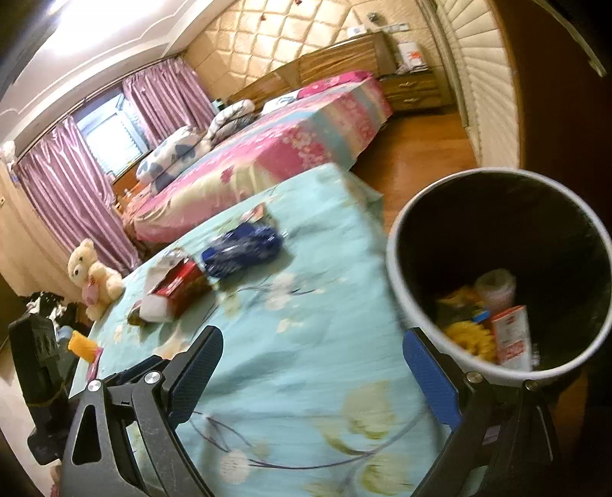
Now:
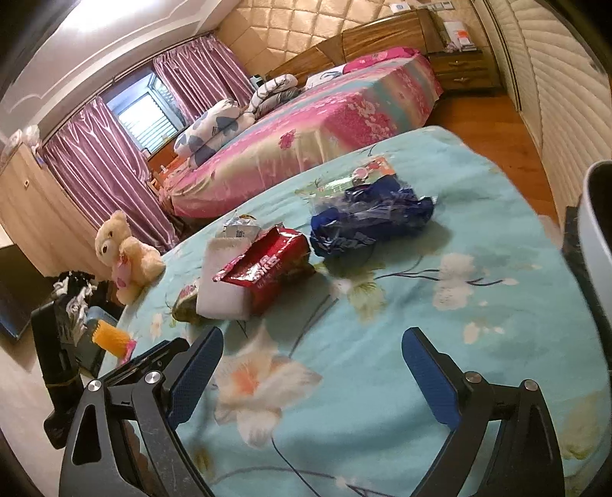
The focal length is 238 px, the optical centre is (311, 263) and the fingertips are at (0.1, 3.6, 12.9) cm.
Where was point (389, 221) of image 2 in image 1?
[245, 254]
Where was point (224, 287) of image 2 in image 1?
[156, 300]
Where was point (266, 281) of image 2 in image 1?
[177, 295]
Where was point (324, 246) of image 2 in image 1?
[209, 271]
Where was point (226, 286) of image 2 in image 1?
[156, 299]
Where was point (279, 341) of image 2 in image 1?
[186, 333]
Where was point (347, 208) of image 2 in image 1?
[221, 246]
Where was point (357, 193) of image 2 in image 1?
[229, 235]
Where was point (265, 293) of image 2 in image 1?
[178, 302]
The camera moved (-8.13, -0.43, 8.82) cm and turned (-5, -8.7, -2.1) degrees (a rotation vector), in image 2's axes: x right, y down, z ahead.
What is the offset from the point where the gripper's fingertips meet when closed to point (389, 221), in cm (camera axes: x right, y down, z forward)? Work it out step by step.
Match in image 1: (245, 254)
Lens distortion: small
Without the rotation = (245, 254) rotated by (5, 8.7, 2.1) degrees = (283, 232)
Shift in x = 283 - 389 = -106 px
Pixels from centre = 283 - 311 = -28 px
Depth = (focal length * move right - pixels from centre * move ahead) / shift = (238 * (-8.13) - (-28) * 8.82) / (-106) = (-1934.94 - (-246.96)) / (-106) = -1687.98 / (-106) = 15.9 cm
Right of the camera ~ 5.5 cm
Down from the camera ~ -3.0 cm
Offset = (right, down, depth) - fingertips = (5.5, -3.0, 15.9) - (0.1, 3.6, 12.9) = (5.4, -6.6, 3.0) cm
Would the fingertips close on that exact spot? no
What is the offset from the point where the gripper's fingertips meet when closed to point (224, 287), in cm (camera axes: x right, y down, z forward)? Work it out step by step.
Match in image 1: (156, 300)
Lens distortion: too large to triangulate
Depth by eye ~ 18.0 cm
Right of the camera ~ -7.0 cm
Down from the camera ~ 1.9 cm
Offset = (right, down, depth) - fingertips = (-7.0, 1.9, 18.0) - (0.1, 3.6, 12.9) = (-7.1, -1.7, 5.1) cm
Would the fingertips close on that exact spot? no
